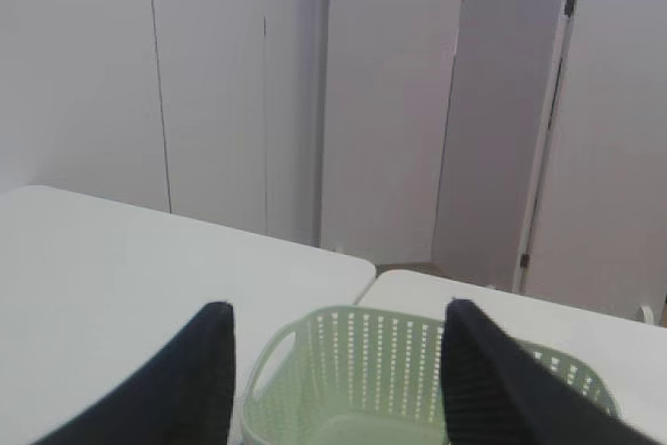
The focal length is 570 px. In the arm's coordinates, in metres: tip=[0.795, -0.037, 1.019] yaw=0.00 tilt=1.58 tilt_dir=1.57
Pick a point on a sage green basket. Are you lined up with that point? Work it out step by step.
Sage green basket: at (347, 416)
Spot straight below the gripper: below the picture
Offset right in the picture ≈ 0.024 m
Offset up in the picture ≈ 0.261 m
Picture right, in the arm's axes = (cos(yaw), sin(yaw)) = (cos(0.00), sin(0.00)) = (1.000, 0.000)
Picture up, in the arm's axes = (-sin(yaw), cos(yaw)) = (0.000, 1.000)
Move = offset right × picture right + offset up × picture up = 0.024 × (1.000, 0.000) + 0.261 × (0.000, 1.000) = (0.024, 0.261) m
New position = tip + move = (0.795, -0.037) + (0.024, 0.261) = (0.819, 0.224) m
Distance to move = √(0.024² + 0.261²) = 0.262 m
Lined up (within 0.02 m)? 0.262 ≥ 0.02, so no
